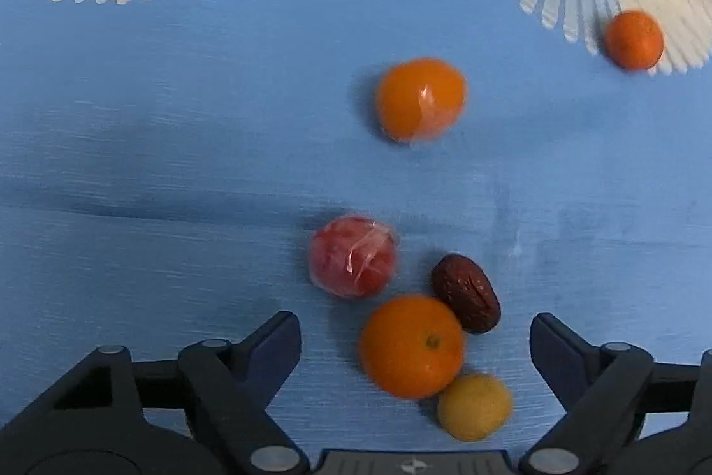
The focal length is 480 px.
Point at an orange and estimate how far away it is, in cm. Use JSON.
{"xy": [412, 339], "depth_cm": 15.2}
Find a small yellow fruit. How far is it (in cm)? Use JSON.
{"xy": [475, 405], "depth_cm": 16.1}
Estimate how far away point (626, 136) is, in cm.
23.6
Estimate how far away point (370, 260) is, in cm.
16.4
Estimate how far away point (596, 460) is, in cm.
5.9
